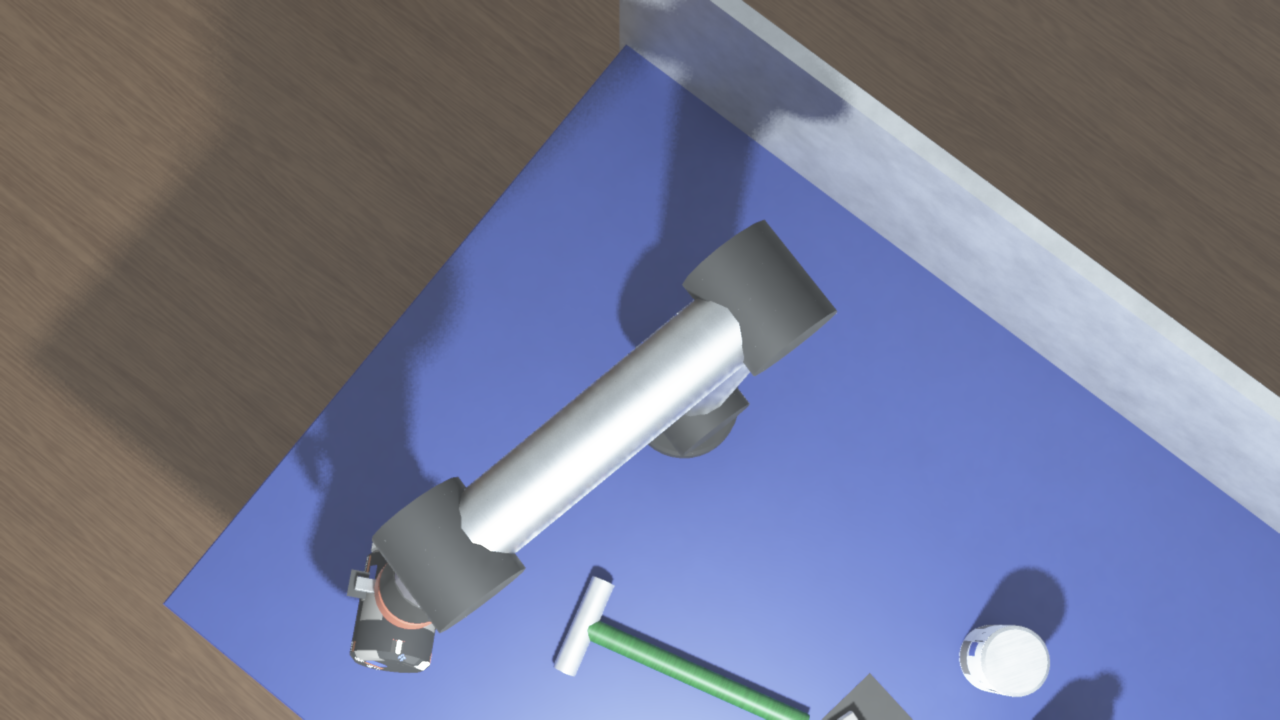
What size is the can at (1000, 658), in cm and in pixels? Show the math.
True size ≈ 10.2 cm
Endpoints: (960, 652), (1049, 666)
Apparent size = √((1049 - 960)² + (666 - 652)²) = 90 px
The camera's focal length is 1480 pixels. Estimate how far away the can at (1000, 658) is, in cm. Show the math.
Depth = focal length × true size / apparent size = 1480 × 10.2 / 90 = 167.7 cm
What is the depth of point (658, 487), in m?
1.713
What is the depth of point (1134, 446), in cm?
172.8
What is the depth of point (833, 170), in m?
1.690
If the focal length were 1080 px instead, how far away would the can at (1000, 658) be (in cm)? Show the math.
Depth = focal length × true size / apparent size = 1080 × 10.2 / 90 = 122.4 cm
